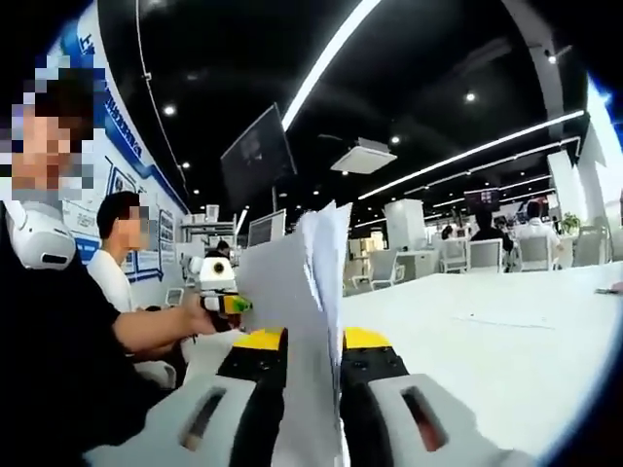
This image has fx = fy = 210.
Identify the one closer to the camera: the spot at pixel 440,124 or the spot at pixel 414,170.
(A) the spot at pixel 414,170
(B) the spot at pixel 440,124
Answer:
(B) the spot at pixel 440,124
How far away does the spot at pixel 360,112 sit from the point where this was shot?
(A) 1.17 m
(B) 2.56 m
Answer:
(B) 2.56 m
How far back from the lens is the spot at pixel 440,176?
(A) 2.08 m
(B) 3.11 m
(C) 4.66 m
Answer:
(C) 4.66 m
Which is closer to the camera if you compare the spot at pixel 281,225 and the spot at pixel 433,254?
(A) the spot at pixel 281,225
(B) the spot at pixel 433,254
Answer:
(A) the spot at pixel 281,225
Based on this photo, what's the distance between the spot at pixel 414,170 and the spot at pixel 281,225?
(A) 0.81 m
(B) 4.68 m
(C) 2.61 m
(D) 1.46 m
Answer:
(B) 4.68 m
What's the z-distance of the spot at pixel 320,107 from the camera?
(A) 5.06 m
(B) 2.46 m
(C) 1.19 m
(D) 0.58 m
Answer:
(B) 2.46 m
Next, the distance between the spot at pixel 440,124 and the spot at pixel 320,107.
(A) 6.07 m
(B) 1.19 m
(C) 3.52 m
(D) 2.04 m
Answer:
(D) 2.04 m
